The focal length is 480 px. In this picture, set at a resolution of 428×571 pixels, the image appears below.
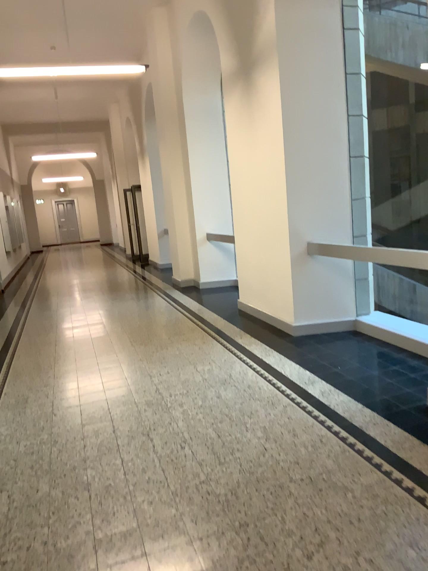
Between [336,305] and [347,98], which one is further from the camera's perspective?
[336,305]

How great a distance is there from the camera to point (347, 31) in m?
4.43

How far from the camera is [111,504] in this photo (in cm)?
238

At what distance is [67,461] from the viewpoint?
284 centimetres

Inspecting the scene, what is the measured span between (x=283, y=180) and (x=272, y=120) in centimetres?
66

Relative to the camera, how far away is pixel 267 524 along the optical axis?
2119 millimetres

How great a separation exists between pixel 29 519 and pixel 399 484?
1.82 metres

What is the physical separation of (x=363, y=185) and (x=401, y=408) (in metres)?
2.45

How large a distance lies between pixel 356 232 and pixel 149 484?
130 inches

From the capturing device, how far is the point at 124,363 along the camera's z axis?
4.53 metres

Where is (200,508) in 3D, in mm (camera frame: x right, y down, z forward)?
(-68, 1073, 2271)

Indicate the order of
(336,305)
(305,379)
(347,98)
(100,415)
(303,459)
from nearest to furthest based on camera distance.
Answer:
(303,459) → (100,415) → (305,379) → (347,98) → (336,305)

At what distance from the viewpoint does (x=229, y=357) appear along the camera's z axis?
4.47 meters

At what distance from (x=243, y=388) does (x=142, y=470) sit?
1235mm

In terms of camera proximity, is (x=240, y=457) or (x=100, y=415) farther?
(x=100, y=415)

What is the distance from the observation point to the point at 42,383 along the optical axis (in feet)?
13.9

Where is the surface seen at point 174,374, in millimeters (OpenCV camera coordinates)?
(-355, 787, 4117)

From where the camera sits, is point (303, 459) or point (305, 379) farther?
point (305, 379)

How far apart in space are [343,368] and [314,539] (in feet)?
6.71

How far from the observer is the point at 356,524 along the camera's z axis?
2070 mm

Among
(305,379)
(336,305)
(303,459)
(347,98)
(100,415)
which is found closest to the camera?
(303,459)

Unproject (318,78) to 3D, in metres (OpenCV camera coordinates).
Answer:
(0.99, -1.96, 4.52)

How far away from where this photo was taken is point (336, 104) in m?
4.55
